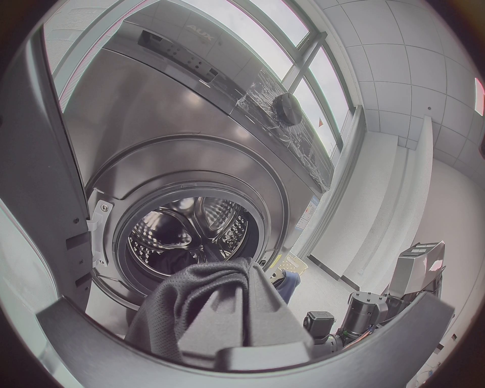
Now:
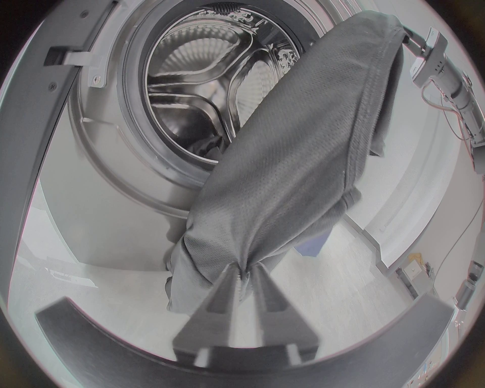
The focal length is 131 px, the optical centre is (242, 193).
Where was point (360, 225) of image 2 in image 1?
[338, 273]
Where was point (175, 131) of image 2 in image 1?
[153, 229]
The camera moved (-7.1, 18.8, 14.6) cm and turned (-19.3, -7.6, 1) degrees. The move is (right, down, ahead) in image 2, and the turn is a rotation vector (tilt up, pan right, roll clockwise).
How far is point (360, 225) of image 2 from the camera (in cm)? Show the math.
In image 1: (338, 273)
Lens distortion: too large to triangulate
Depth by eye ≈ 162.6 cm
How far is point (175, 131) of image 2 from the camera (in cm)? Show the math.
In image 1: (153, 229)
Lens distortion: too large to triangulate
Depth by eye ≈ 38.0 cm
